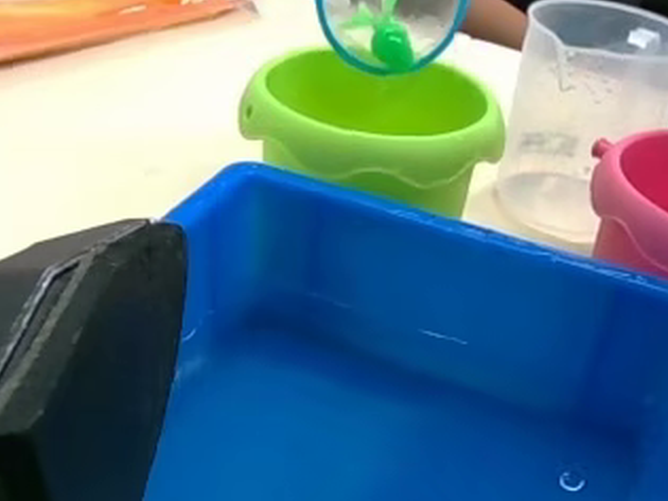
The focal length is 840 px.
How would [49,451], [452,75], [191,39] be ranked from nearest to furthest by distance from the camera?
[49,451] → [452,75] → [191,39]

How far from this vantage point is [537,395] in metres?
0.32

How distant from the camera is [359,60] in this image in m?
0.39

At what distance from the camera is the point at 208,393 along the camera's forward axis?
12.75 inches

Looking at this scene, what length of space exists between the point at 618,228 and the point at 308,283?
0.12 m

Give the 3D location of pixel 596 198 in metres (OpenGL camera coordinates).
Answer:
(0.105, 0.021, -0.327)

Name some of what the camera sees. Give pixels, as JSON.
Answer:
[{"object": "clear measuring cup", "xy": [590, 115]}]

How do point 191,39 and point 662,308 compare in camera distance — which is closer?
point 662,308

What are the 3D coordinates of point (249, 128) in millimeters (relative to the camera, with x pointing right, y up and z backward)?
(-35, 51, -361)

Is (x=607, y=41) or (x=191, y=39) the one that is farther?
(x=191, y=39)

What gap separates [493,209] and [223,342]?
0.20 meters

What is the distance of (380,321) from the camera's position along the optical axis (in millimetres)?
336

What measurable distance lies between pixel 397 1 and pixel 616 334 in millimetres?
188

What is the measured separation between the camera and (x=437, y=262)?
31.2cm

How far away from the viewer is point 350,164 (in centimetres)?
34.6

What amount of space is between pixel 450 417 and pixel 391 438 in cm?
2.7

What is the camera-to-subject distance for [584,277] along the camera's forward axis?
0.952 feet

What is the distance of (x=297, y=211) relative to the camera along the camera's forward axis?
0.33 m
